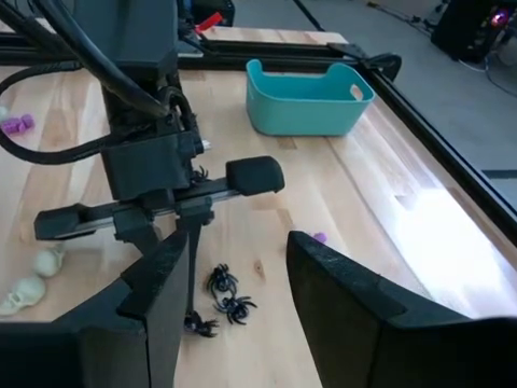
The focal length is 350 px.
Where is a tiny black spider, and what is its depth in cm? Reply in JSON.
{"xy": [197, 327], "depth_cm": 26.1}
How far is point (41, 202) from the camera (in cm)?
33.3
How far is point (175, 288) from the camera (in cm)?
8.0
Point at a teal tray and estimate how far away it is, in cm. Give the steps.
Position in the image: (299, 106)
Edge pixels: (247, 97), (374, 97)
Size in pixels = 374 - 247 = 127 px
Physical size ≈ 15.9 cm
Depth = focal length × physical size / size in pixels = 350 × 15.9 / 127 = 43.8 cm
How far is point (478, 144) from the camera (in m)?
2.073
